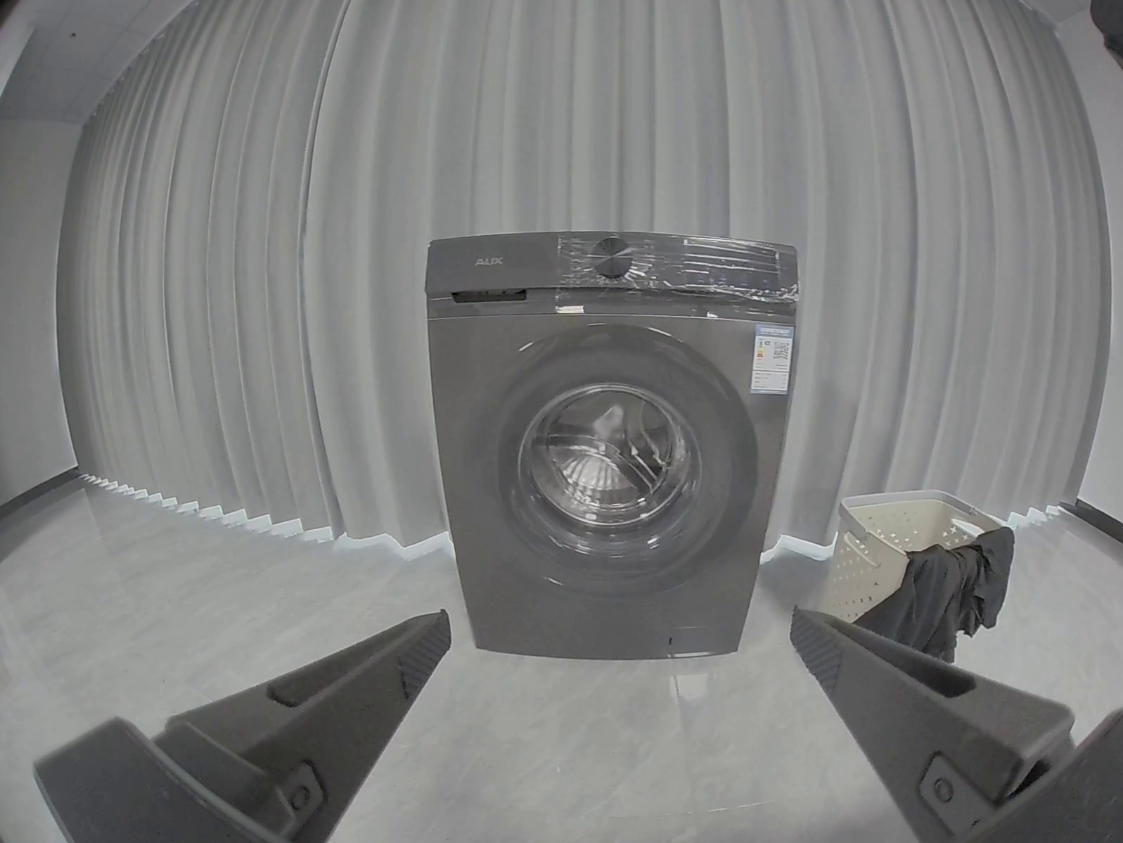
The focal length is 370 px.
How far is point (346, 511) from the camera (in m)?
1.08
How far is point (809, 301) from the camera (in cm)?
91.2
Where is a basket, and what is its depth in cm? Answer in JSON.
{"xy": [859, 578], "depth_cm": 64.5}
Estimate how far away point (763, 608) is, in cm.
90.3
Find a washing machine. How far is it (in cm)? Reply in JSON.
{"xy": [610, 378], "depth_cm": 55.0}
